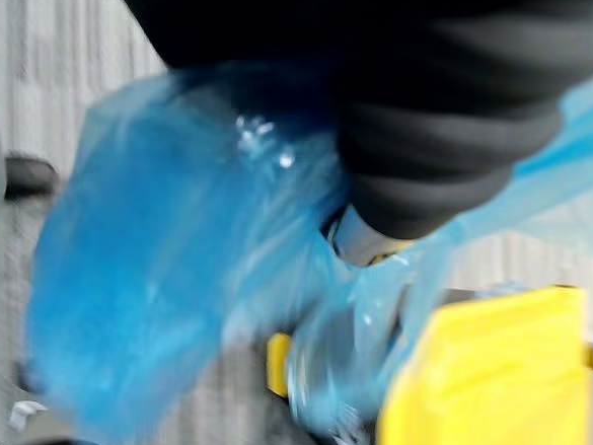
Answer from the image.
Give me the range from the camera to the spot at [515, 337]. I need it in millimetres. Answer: 298 mm
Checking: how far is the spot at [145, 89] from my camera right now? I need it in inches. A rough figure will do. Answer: 3 in
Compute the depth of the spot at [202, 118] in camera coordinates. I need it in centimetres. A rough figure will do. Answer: 8 cm
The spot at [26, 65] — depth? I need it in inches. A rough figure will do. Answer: 21 in
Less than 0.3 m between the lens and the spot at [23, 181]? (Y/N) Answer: N
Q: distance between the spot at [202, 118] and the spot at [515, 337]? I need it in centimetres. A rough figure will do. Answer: 35 cm
